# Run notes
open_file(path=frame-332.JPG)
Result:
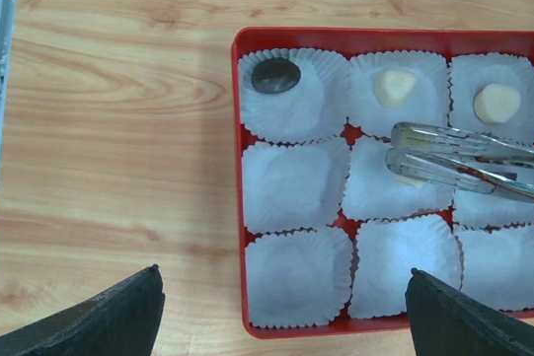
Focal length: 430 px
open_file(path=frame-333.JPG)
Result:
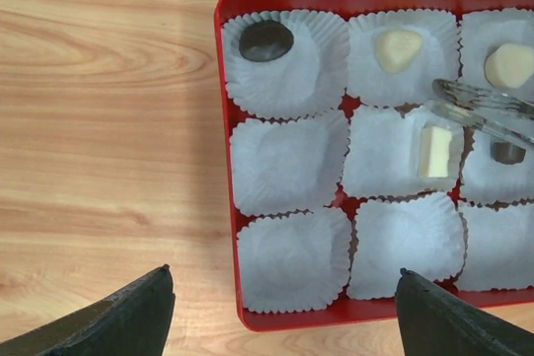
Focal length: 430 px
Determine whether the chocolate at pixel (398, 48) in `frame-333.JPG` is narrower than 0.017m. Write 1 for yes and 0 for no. 0
